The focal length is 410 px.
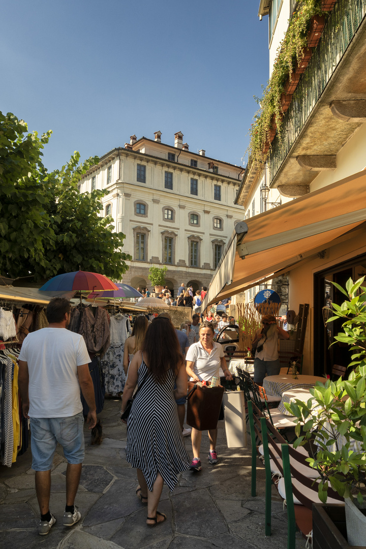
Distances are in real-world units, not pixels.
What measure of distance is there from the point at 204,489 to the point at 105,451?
171cm

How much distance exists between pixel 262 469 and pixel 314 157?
443 centimetres

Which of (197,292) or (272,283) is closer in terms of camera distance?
(272,283)

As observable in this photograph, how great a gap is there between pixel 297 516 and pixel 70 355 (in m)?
1.97

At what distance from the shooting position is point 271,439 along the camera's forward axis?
2.91 meters

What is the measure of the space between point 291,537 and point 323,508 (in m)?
0.91

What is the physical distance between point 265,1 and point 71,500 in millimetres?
12328

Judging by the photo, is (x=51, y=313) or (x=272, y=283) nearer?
(x=51, y=313)

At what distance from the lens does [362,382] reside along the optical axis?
1.55m

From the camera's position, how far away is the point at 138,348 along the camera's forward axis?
5.43m

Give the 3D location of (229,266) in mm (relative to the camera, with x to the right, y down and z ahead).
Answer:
(359, -65, 3180)

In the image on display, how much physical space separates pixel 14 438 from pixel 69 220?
7.82 metres

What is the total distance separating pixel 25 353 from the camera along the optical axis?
10.9 feet

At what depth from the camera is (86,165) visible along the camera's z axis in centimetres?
1170

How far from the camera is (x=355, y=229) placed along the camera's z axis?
542 cm

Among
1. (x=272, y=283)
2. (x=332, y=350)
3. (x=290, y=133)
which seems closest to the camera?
(x=290, y=133)

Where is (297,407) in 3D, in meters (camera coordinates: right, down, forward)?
(0.48, 0.56, 1.72)

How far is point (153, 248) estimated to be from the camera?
39844 millimetres

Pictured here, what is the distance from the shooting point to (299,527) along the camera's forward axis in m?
2.39

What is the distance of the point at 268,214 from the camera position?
11.0 ft

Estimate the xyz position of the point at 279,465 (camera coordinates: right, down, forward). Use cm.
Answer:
(67, 133, 287)

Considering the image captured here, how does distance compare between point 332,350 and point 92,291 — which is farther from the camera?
point 332,350

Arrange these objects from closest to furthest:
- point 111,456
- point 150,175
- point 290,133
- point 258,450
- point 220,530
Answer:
point 220,530, point 258,450, point 111,456, point 290,133, point 150,175
